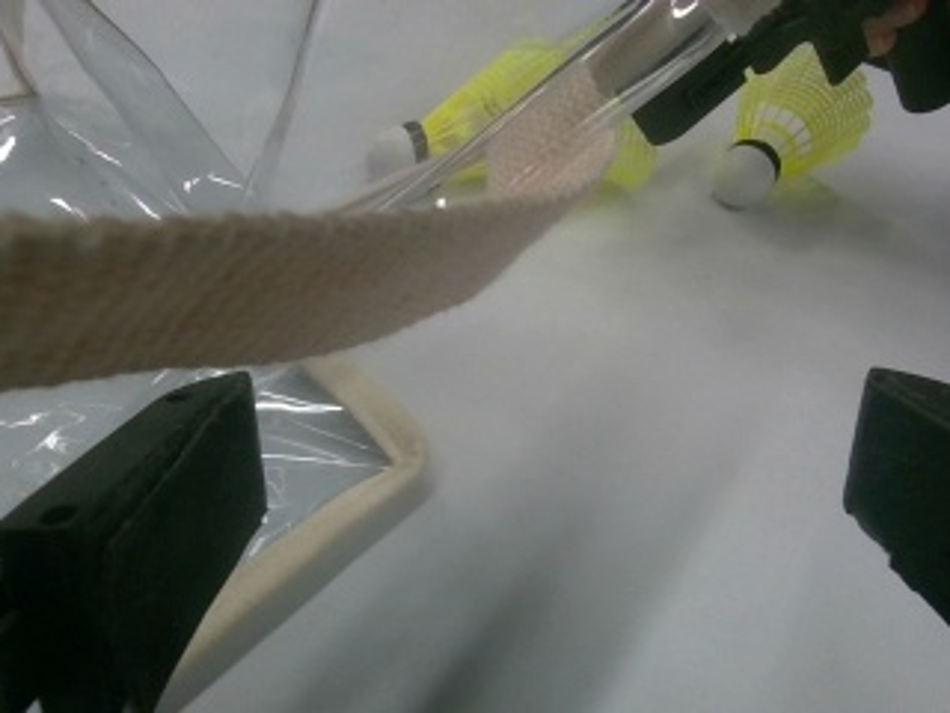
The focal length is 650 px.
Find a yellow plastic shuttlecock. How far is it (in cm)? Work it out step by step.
Location: (803, 123)
Opposite edges: (722, 155), (862, 77)
Span in pixels = sqrt((862 - 722)**2 + (155 - 77)**2) = 160 px
Physical span ~ 7.6 cm
Distance from the camera = focal length * physical span / span in pixels = 650 * 7.6 / 160 = 30.9 cm
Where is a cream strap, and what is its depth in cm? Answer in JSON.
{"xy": [10, 304], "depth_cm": 3.6}
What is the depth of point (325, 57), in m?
0.34
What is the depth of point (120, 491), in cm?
6.2
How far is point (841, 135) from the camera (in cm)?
30.1
